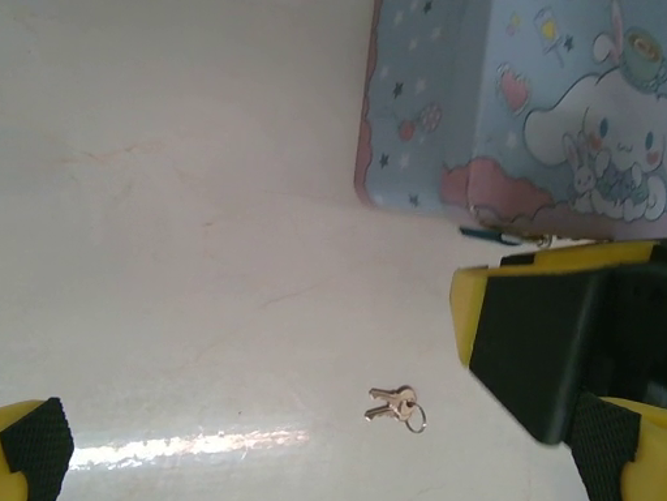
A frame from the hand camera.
**Let me know the depth of the key at pixel (x=395, y=406). [cm]**
27.7 centimetres

**Let me know the depth of the pale blue cartoon tin at pixel (x=517, y=65). [cm]**
18.2 centimetres

**Let me know the depth of pixel (x=242, y=22). [cm]**
20.2 centimetres

**Let me know the depth of pixel (x=240, y=320). [cm]**
22.2 centimetres

**Let me know the depth of pixel (x=440, y=68). [cm]**
19.3 centimetres

**Let me know the depth of pixel (x=78, y=127). [cm]**
17.7 centimetres

**In this picture, how far from the camera is pixel (x=253, y=146)? [cm]**
21.3 centimetres

**Distance between pixel (x=440, y=68) and the key at pixel (x=395, y=406) please
[cm]**
17.3 centimetres

